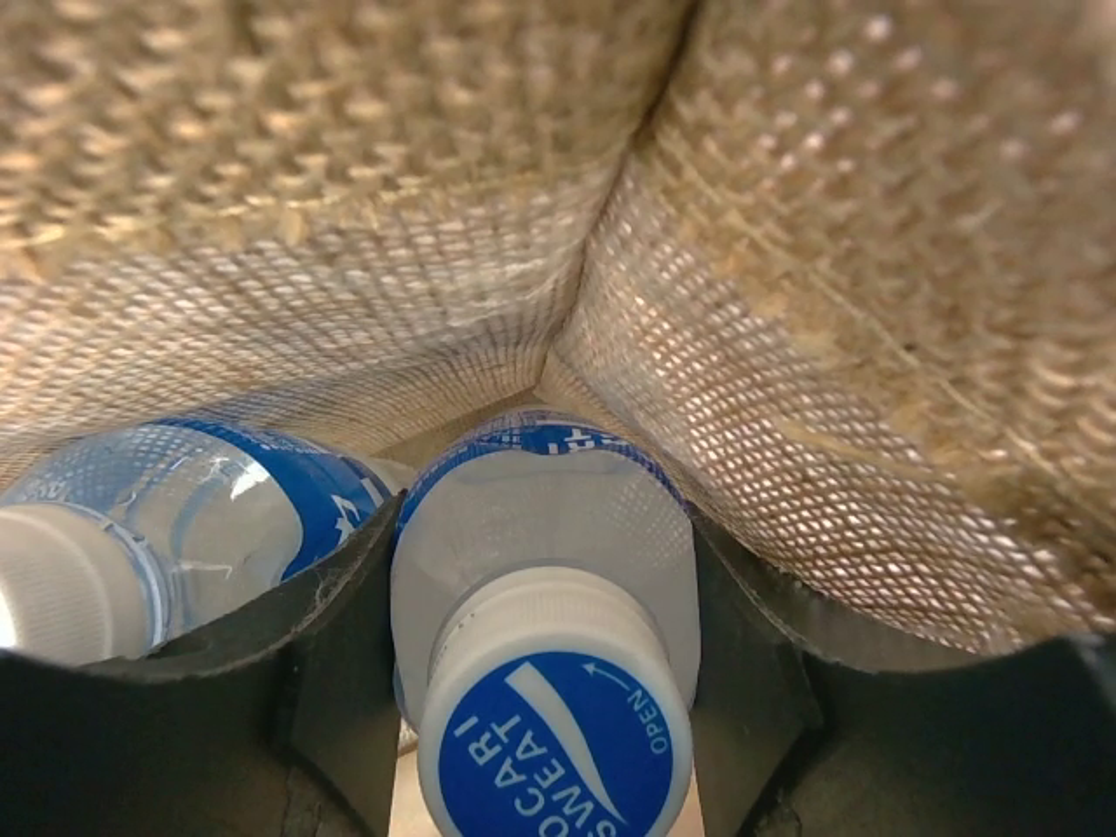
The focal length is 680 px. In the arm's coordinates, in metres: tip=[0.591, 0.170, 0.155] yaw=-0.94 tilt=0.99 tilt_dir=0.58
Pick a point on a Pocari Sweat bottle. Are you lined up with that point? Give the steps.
Pocari Sweat bottle: at (544, 585)
Spot straight below the gripper: (546, 515)
Gap right in the image ≈ -0.004 m
Gap up in the image ≈ -0.008 m
Image right, in the arm's axes = (cos(yaw), sin(yaw)) = (cos(-0.94), sin(-0.94)) = (0.590, -0.808)
Image up, in the arm's axes = (-sin(yaw), cos(yaw)) = (0.808, 0.590)
Move = gap right × image right + gap up × image up = -0.004 × (0.590, -0.808) + (-0.008) × (0.808, 0.590) = (-0.009, -0.001) m
Goal = tip + move = (0.591, 0.170) + (-0.009, -0.001) = (0.582, 0.169) m
Distance to move = √((-0.009)² + (-0.001)²) = 0.009 m
Lined up (within 0.02 m)? 0.009 < 0.02, so yes
